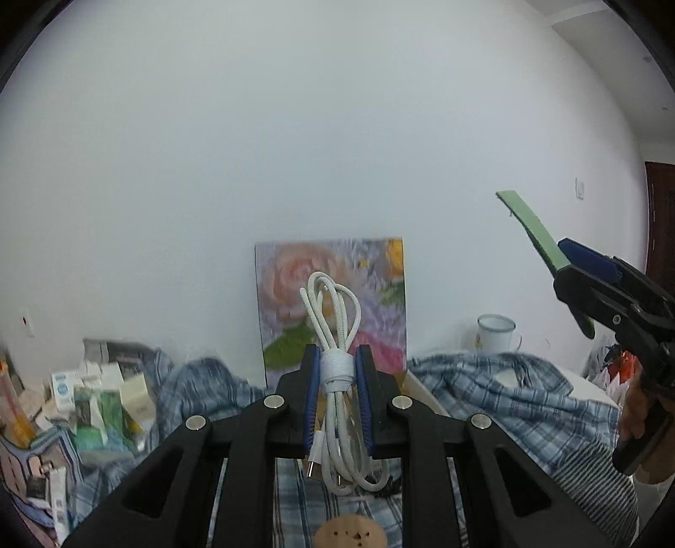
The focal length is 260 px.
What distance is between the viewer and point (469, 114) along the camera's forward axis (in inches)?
21.05

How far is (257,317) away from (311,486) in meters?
0.345

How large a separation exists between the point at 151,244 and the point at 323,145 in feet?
1.341

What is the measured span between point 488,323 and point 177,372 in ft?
2.381

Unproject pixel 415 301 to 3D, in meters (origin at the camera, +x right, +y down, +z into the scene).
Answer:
(0.185, 0.065, 0.594)

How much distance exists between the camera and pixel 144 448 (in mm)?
250

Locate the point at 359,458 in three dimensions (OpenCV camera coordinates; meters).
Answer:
(0.009, 0.077, 0.089)

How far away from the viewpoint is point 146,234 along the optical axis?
1.409ft

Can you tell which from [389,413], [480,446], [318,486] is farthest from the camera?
[318,486]

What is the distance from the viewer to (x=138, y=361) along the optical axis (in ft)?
1.326

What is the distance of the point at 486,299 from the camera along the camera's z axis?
25.55 inches

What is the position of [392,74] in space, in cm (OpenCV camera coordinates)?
(12.8, -47.6, 47.3)

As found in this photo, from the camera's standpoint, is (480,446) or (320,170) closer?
(480,446)

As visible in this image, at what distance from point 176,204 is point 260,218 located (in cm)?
18.4

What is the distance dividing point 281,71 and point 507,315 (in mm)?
903

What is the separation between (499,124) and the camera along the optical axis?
56.0cm

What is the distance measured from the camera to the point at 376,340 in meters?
0.513

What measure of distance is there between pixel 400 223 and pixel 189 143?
481mm

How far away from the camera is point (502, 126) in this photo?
56.4 centimetres

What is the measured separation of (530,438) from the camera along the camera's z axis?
0.282 metres

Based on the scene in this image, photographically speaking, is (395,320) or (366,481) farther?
(395,320)

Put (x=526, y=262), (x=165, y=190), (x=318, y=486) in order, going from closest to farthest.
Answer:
(x=318, y=486) < (x=165, y=190) < (x=526, y=262)
